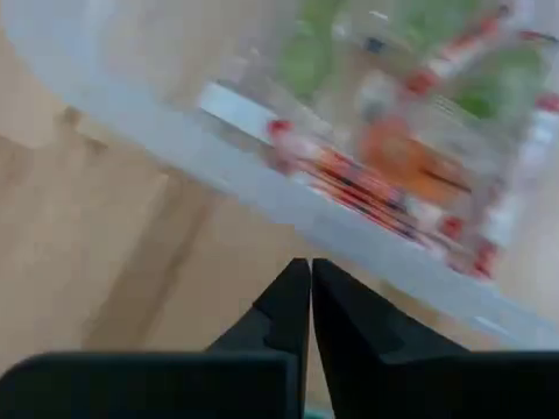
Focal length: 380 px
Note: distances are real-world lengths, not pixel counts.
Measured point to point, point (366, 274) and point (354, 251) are 1.0 cm apart.
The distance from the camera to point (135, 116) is 13.9 cm.
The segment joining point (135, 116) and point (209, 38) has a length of 4.3 cm.
